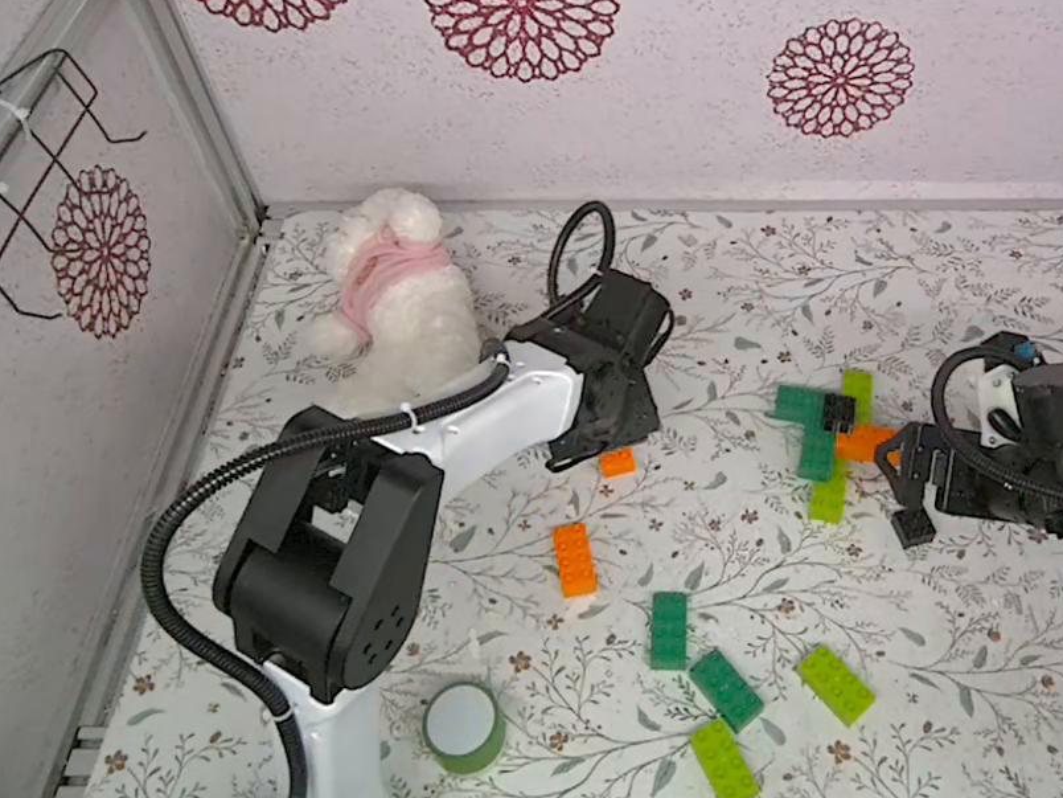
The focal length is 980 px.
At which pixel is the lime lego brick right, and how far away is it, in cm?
(858, 385), 103.5 cm
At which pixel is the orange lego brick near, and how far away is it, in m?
(573, 543), 0.937 m
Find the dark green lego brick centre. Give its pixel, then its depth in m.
(804, 406), 1.011 m
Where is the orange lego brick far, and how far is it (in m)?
(860, 445), 0.977 m
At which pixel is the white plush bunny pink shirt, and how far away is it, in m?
(401, 324), 1.033 m
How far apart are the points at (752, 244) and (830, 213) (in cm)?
11.5
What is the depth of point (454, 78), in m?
1.14
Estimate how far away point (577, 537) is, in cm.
94.1
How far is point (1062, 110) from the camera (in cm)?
118.4
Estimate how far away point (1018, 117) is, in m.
1.19
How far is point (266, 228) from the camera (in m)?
1.25
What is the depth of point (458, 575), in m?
0.93
